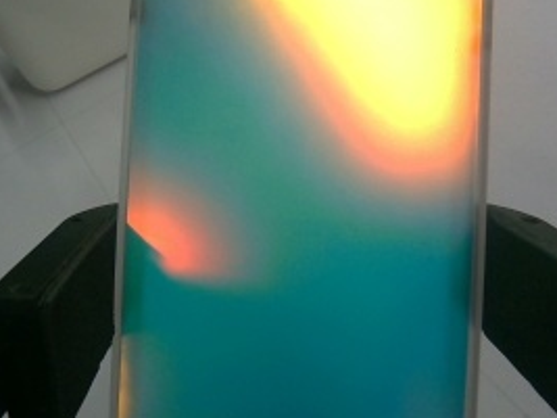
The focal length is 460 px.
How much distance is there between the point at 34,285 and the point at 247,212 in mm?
34

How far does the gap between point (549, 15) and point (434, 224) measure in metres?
0.309

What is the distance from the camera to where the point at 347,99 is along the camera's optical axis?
0.258 ft

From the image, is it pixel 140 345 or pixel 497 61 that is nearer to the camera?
pixel 140 345

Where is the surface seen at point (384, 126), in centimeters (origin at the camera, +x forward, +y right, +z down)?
(7.9, 1.8, -1.4)

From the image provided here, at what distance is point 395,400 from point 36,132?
31.6 centimetres

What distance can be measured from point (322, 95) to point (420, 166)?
0.021 m

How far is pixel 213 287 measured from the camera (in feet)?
0.251

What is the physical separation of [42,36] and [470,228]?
0.310m

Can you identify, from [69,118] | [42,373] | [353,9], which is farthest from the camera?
[69,118]

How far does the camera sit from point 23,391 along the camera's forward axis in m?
0.058

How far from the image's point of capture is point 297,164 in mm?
78

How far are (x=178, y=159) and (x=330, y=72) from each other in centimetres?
3.0

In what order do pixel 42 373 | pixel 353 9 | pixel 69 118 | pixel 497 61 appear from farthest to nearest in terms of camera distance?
pixel 69 118 > pixel 497 61 > pixel 353 9 > pixel 42 373

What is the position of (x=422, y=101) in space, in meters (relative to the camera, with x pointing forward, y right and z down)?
(0.080, 0.025, -0.019)

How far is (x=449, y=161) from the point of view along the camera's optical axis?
0.080m

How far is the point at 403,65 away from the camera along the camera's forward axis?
8.0cm

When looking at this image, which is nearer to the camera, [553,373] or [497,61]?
[553,373]

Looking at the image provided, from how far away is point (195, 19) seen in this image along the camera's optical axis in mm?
78

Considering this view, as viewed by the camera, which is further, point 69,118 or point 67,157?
point 69,118

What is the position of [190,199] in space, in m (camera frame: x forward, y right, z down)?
(0.077, -0.015, -0.002)

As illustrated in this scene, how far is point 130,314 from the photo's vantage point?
7.6 cm

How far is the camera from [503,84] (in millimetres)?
284
